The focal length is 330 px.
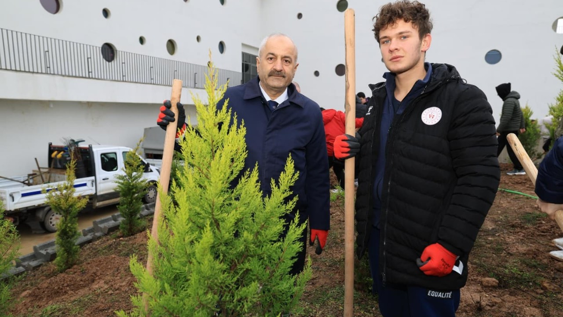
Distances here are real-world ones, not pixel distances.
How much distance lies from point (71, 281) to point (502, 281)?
18.1 feet

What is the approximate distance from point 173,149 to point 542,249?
462 centimetres

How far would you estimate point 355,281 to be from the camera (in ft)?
11.6

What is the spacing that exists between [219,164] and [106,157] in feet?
28.3

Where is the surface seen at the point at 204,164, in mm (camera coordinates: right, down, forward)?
(-370, 28, 1587)

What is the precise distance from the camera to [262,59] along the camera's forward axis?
93.8 inches

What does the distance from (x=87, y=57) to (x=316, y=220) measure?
520 inches

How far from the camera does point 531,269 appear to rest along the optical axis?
3705mm

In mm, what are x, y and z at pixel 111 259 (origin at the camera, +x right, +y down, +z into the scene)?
(-2783, 1660, 5418)

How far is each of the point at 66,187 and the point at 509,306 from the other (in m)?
6.26

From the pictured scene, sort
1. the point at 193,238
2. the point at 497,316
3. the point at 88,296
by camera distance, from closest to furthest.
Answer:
the point at 193,238, the point at 497,316, the point at 88,296

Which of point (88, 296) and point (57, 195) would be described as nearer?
point (88, 296)

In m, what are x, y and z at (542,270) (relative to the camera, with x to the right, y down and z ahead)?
(2.89, 1.24, 3.66)

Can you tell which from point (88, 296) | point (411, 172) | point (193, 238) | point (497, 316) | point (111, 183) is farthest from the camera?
point (111, 183)

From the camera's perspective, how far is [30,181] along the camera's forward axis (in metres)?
9.10

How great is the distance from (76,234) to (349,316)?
5022 mm

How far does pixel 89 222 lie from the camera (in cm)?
866

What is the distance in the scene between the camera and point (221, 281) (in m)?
1.44

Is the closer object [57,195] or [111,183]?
[57,195]

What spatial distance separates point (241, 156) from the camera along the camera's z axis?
5.55 feet

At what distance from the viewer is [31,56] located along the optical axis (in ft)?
35.6

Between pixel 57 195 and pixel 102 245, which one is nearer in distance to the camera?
pixel 57 195

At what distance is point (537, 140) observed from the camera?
10531 mm
